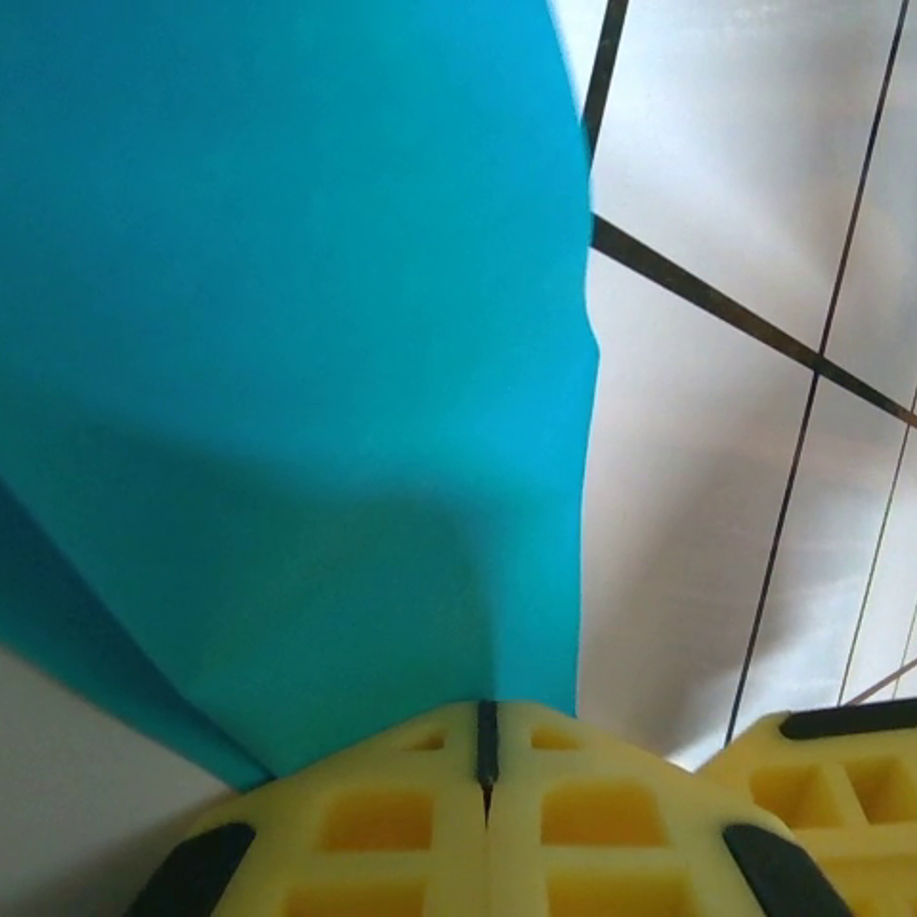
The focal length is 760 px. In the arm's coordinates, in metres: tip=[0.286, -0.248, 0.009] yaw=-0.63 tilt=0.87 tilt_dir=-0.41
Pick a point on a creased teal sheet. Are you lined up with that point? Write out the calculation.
Creased teal sheet: pixel (232, 268)
Going straight down, the gripper lands at: (472, 730)
Offset right in the picture ≈ -0.028 m
Offset up in the picture ≈ 0.057 m
Picture right, in the arm's axes = (cos(yaw), sin(yaw)) = (cos(-0.63), sin(-0.63)) = (0.808, -0.589)
Picture up, in the arm's axes = (-sin(yaw), cos(yaw)) = (0.589, 0.808)
Move = offset right × picture right + offset up × picture up = -0.028 × (0.808, -0.589) + 0.057 × (0.589, 0.808) = (0.011, 0.063) m
Target = tip + move = (0.286, -0.248) + (0.011, 0.063) = (0.297, -0.185) m
Length of the move = √(0.011² + 0.063²) = 0.064 m
Lined up (within 0.02 m)? 0.064 ≥ 0.02, so no
